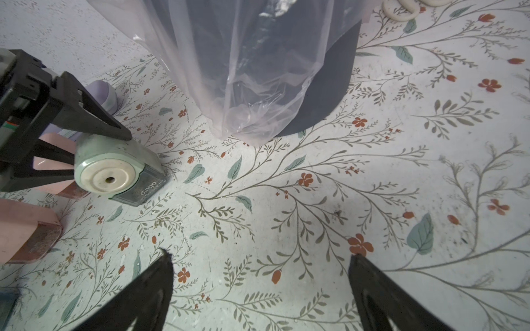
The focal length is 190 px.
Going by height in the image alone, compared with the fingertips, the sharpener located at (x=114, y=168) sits higher.
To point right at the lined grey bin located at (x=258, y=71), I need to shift 4 mm left and 83 mm up.
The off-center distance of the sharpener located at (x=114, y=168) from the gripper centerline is 167 mm left.
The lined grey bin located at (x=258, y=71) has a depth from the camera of 131 mm.
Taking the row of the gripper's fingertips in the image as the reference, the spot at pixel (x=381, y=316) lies below it.
